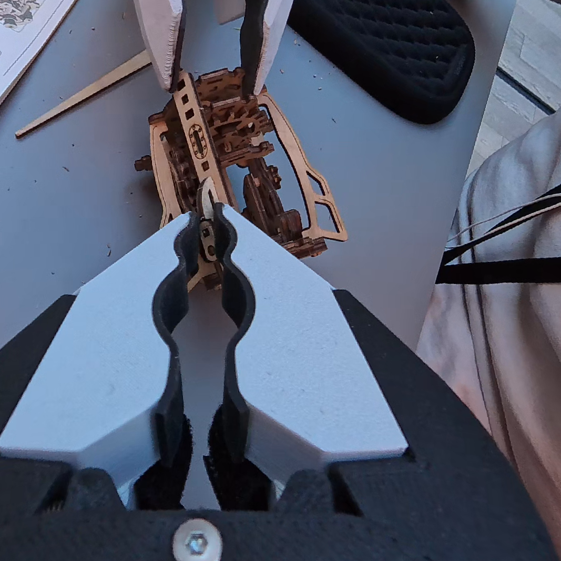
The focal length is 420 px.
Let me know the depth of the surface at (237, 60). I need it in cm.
26.3
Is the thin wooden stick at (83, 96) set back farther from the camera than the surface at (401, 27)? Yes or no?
no
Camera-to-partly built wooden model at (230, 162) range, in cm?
16.8
